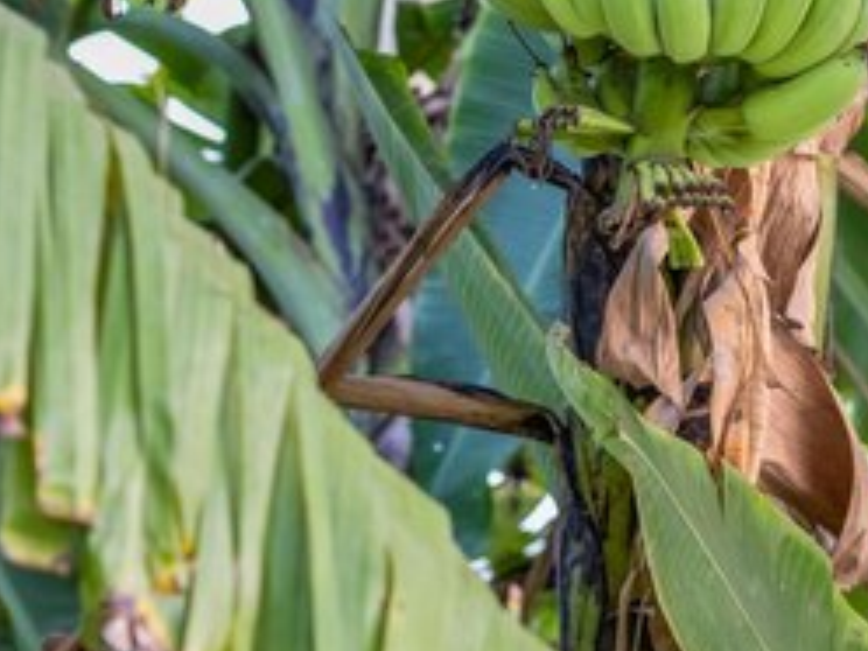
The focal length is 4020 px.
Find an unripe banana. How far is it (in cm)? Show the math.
Position in the image: (778, 113)
Opposite edges: (694, 155), (866, 71)
Size in pixels = √((866 - 694)² + (155 - 71)²) = 191 px
True size ≈ 15.2 cm
Distance from the camera = focal length × true size / size in pixels = 4020 × 15.2 / 191 = 319.9 cm
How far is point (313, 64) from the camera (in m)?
5.095
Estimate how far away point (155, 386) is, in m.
2.495
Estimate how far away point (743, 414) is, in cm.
316.2
